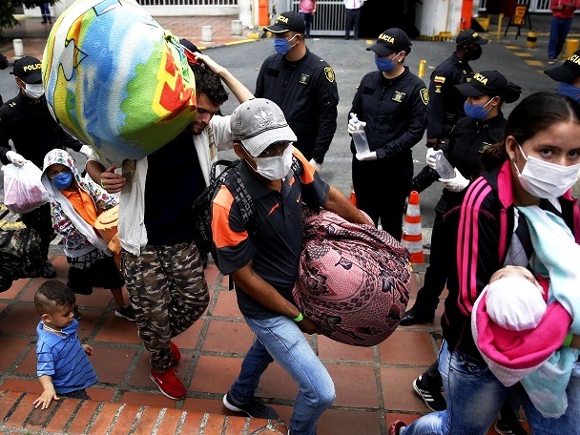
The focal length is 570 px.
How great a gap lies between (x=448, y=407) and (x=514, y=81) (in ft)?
35.5

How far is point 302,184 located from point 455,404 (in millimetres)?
1234

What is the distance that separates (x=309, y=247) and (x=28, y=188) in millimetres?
2664

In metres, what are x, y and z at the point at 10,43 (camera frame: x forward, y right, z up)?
(16.23, -8.14, 5.06)

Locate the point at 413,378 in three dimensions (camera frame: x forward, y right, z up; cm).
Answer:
(366, 77, -101)

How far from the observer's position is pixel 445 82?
18.5 ft

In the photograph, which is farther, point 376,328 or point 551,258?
point 376,328

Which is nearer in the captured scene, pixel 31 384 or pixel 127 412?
pixel 127 412

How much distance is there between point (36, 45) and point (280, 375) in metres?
15.3

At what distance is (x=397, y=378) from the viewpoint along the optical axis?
3648 millimetres

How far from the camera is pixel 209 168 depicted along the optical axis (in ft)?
10.4

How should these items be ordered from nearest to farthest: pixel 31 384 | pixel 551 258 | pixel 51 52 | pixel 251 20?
pixel 551 258
pixel 51 52
pixel 31 384
pixel 251 20

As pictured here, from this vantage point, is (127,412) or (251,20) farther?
(251,20)

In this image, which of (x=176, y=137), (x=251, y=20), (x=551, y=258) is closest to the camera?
(x=551, y=258)

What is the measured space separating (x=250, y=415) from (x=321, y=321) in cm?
100

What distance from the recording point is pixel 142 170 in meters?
2.93

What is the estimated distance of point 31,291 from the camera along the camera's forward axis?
14.9ft

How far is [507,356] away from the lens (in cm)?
205

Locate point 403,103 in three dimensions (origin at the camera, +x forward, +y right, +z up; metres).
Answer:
(4.67, 0.91, 0.92)

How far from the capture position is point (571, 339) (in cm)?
213

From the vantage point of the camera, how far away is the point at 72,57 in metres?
2.36

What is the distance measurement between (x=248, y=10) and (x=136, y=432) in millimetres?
17284

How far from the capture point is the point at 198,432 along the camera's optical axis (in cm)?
272
